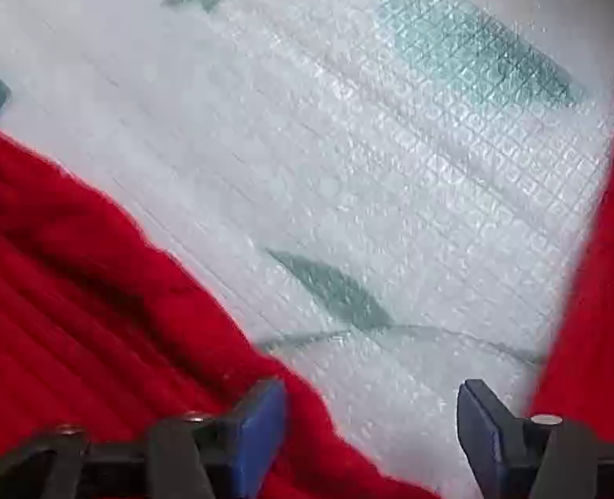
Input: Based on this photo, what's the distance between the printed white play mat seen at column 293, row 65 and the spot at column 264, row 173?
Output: 51 millimetres
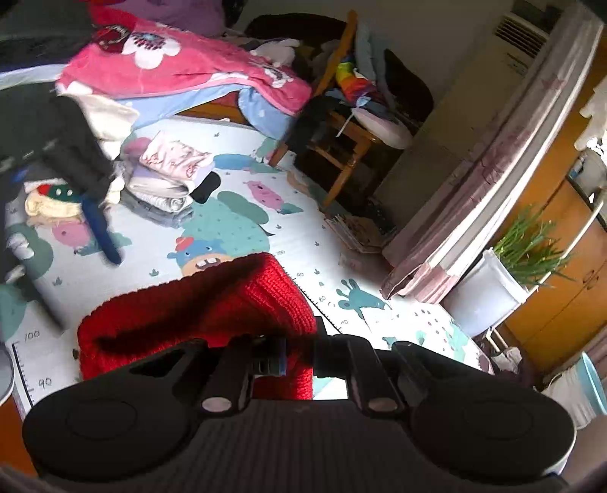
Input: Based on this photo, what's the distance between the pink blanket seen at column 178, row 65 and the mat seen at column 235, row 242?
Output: 601 millimetres
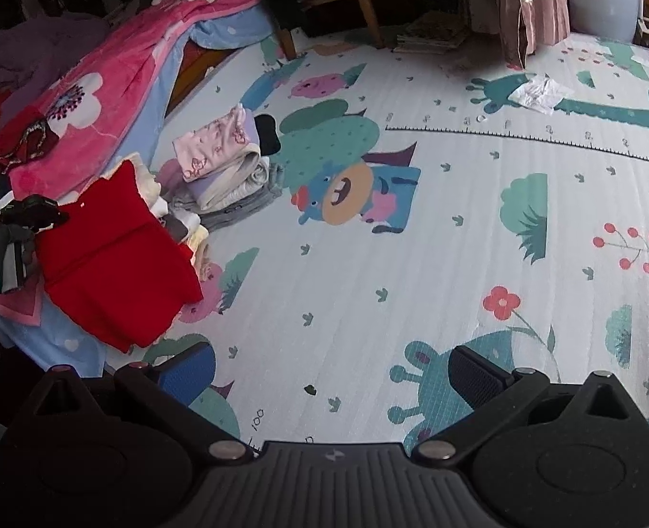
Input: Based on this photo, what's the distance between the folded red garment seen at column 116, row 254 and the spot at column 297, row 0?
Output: 1050 millimetres
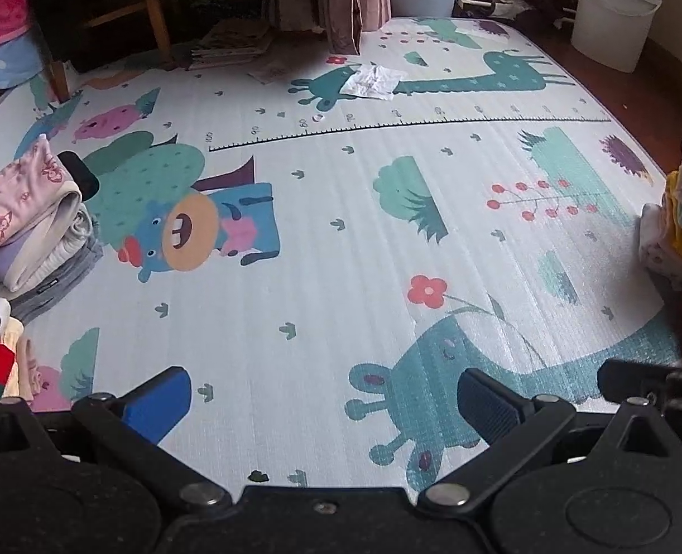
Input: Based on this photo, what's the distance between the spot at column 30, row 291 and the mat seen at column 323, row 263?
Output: 468 millimetres
